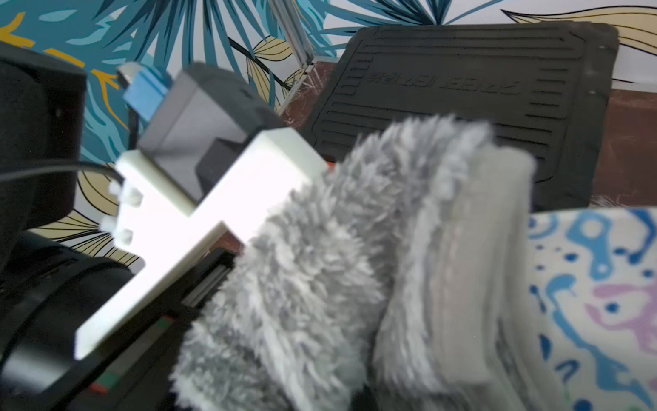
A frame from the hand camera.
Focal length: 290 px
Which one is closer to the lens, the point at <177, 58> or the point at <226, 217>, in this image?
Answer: The point at <226, 217>
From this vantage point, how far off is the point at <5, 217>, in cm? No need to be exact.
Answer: 10 centimetres
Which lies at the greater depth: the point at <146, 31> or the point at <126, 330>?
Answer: The point at <146, 31>
